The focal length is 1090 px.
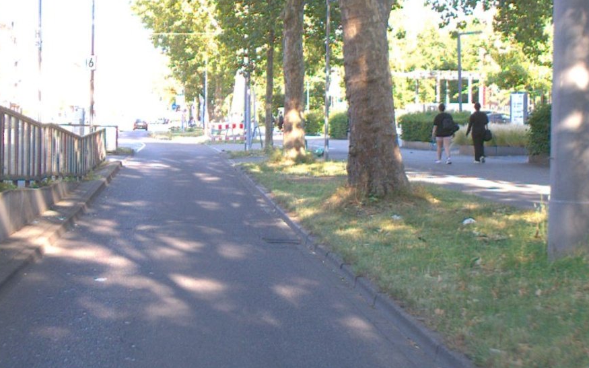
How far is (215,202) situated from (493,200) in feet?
18.8

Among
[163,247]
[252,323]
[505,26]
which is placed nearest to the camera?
[252,323]

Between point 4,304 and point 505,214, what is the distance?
8.10 m

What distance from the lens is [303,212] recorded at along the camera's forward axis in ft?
56.5

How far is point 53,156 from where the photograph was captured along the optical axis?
18.1m

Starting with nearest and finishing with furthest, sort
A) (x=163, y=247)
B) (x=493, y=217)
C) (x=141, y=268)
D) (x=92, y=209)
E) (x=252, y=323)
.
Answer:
(x=252, y=323) → (x=141, y=268) → (x=163, y=247) → (x=493, y=217) → (x=92, y=209)

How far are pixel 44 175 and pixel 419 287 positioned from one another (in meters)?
8.93

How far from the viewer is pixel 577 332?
23.8 ft

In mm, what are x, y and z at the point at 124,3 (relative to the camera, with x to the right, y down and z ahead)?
(-10096, -10286, 63891)

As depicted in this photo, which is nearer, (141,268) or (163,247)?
(141,268)

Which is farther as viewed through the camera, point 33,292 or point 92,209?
point 92,209

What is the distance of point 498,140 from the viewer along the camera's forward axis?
35.5m

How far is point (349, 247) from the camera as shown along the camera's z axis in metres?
12.8

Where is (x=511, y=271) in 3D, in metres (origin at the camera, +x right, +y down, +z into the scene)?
(1.95, 0.75, 10.04)

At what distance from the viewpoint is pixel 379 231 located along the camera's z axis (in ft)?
47.1

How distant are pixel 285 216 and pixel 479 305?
977 cm

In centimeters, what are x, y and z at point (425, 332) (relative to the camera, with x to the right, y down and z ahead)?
(97, 105, 829)

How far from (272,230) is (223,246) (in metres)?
2.38

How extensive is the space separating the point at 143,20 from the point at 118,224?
6346 cm

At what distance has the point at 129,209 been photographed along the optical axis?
731 inches

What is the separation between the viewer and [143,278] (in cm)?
1067

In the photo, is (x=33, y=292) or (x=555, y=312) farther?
(x=33, y=292)

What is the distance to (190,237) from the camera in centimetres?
1482
